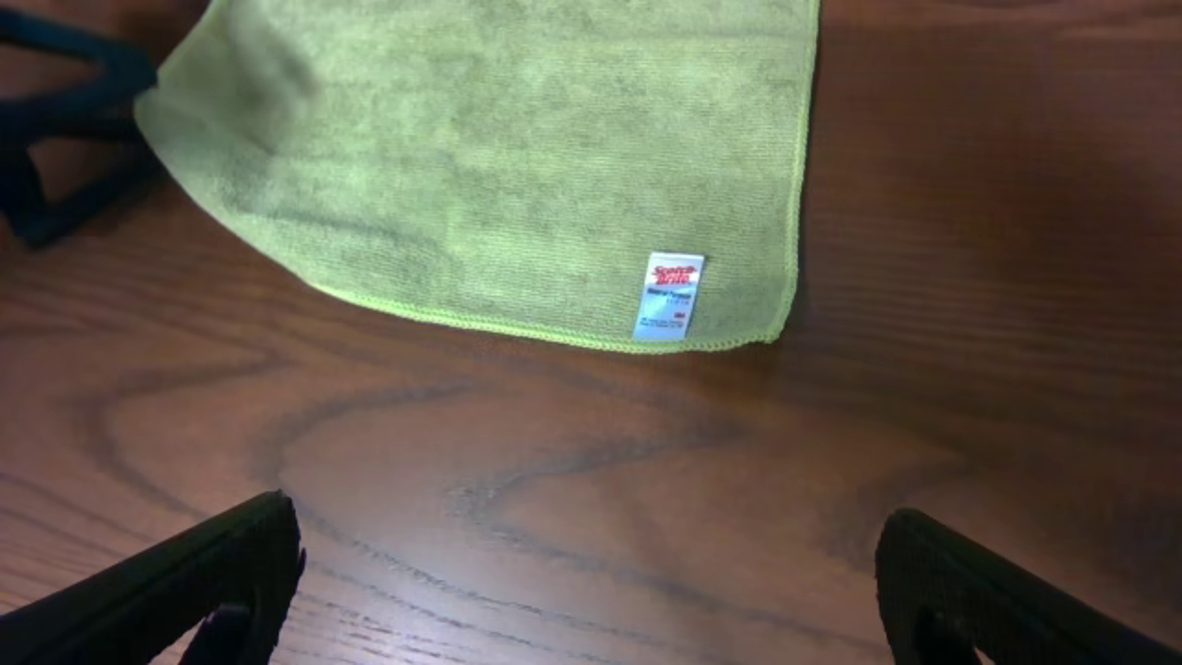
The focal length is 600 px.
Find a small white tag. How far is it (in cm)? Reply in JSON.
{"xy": [675, 268], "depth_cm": 23.8}
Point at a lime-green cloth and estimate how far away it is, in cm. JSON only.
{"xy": [457, 150], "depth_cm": 26.7}
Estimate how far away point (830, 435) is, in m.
0.221
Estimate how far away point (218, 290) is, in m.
0.277
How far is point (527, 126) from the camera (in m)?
0.265
